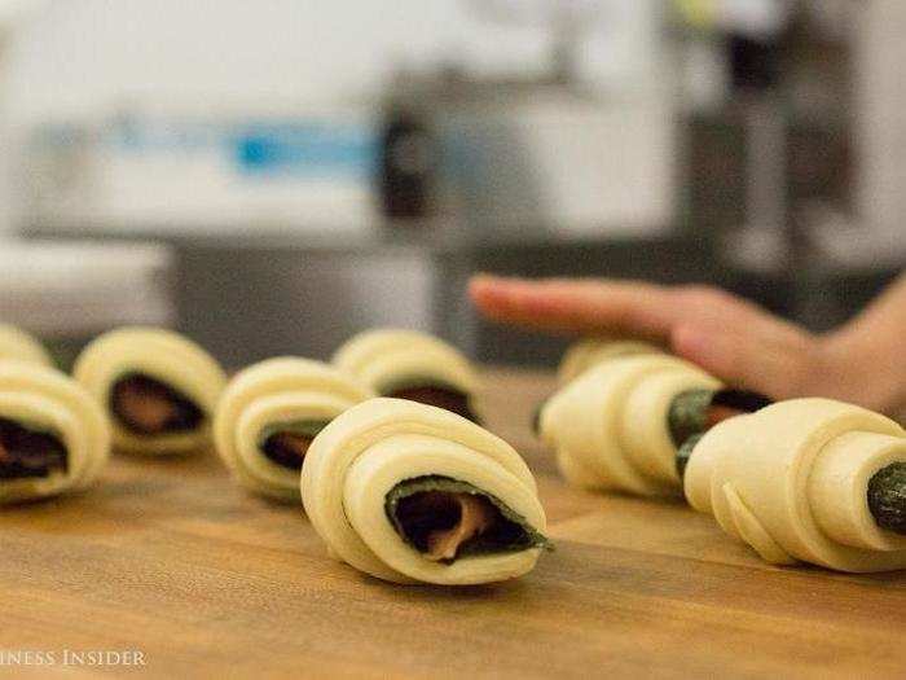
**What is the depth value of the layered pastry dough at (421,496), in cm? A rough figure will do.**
Around 65 centimetres.

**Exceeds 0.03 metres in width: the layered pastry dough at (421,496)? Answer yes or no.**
Yes.

